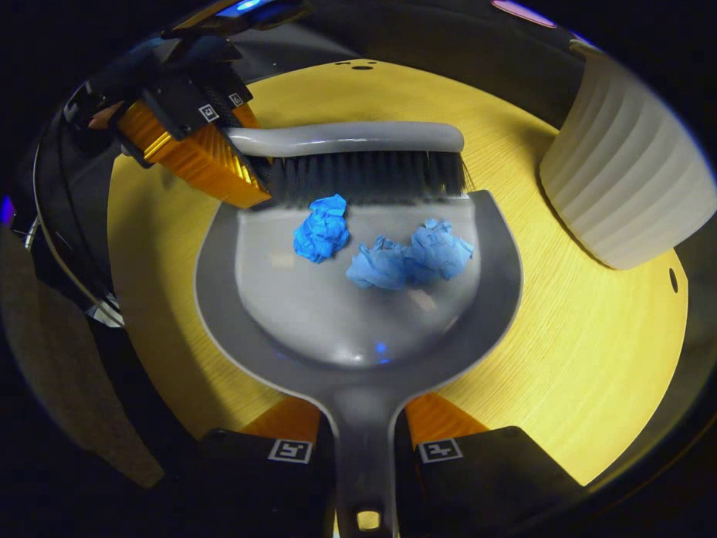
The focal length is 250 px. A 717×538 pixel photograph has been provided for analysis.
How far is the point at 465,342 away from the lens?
130mm

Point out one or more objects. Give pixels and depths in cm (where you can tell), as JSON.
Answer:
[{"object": "bristles", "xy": [363, 177], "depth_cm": 16.0}, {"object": "table", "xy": [583, 351]}, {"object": "dustpan", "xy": [358, 351], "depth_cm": 14.6}]

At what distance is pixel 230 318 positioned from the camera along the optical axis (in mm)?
139

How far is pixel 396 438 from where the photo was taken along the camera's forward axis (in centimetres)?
7.4

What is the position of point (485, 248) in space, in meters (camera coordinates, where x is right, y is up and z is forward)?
(0.091, 0.017, 0.161)

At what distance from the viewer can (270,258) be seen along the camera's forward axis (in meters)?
0.172

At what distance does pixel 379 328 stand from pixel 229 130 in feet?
0.590

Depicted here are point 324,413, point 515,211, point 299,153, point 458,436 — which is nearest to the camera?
point 458,436

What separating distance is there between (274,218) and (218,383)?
15.2 centimetres

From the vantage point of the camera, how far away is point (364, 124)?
13.1 centimetres

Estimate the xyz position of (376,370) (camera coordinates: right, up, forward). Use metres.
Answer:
(0.011, -0.069, 0.137)

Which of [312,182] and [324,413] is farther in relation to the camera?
[312,182]

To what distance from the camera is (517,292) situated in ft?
0.401

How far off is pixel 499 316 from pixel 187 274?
0.814 feet

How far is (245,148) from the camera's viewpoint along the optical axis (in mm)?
130

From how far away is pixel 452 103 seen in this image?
0.996ft

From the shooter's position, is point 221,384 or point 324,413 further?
point 221,384

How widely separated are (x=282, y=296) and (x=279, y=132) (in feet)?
0.410
